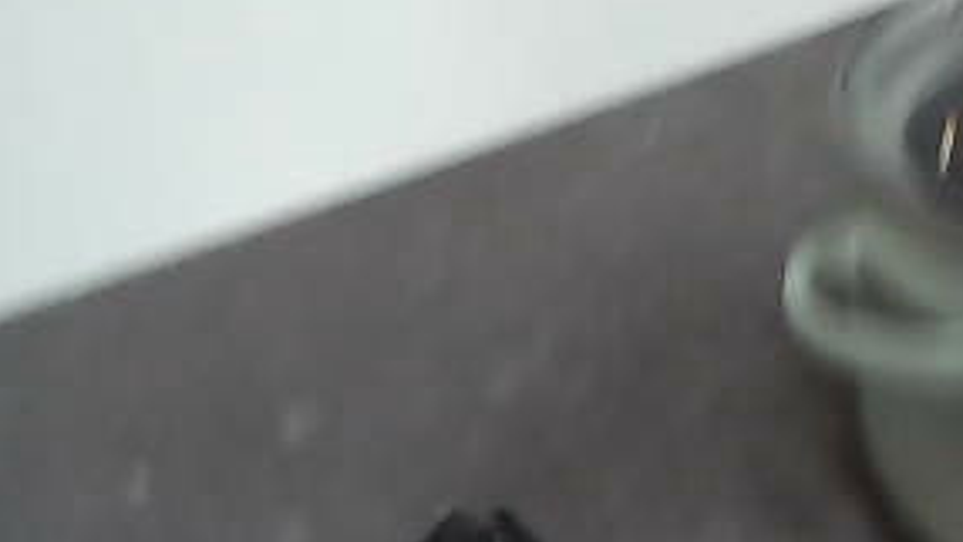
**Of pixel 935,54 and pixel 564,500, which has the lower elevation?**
Pixel 564,500

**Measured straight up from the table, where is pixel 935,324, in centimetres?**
Approx. 11 centimeters

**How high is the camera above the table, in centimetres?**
Approx. 32 centimeters

